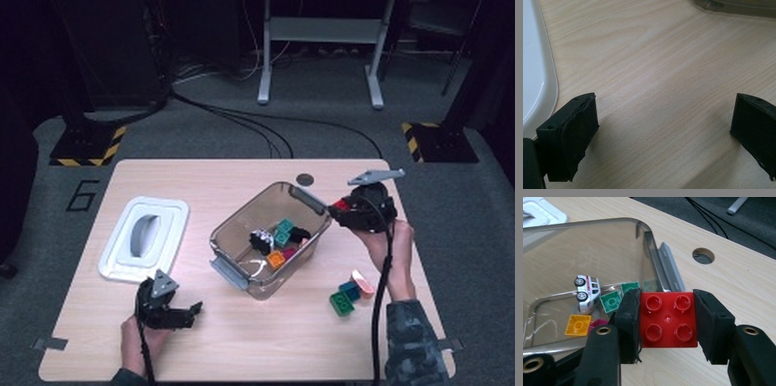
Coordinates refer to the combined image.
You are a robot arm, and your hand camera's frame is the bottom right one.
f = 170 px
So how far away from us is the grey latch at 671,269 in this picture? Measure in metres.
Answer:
0.215
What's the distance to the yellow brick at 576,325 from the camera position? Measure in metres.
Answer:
0.264
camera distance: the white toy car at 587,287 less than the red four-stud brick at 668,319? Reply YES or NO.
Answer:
NO
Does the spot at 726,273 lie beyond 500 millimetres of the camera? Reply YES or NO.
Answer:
NO
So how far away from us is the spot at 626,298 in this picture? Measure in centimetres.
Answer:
9.2
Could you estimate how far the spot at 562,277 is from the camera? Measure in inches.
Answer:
12.0
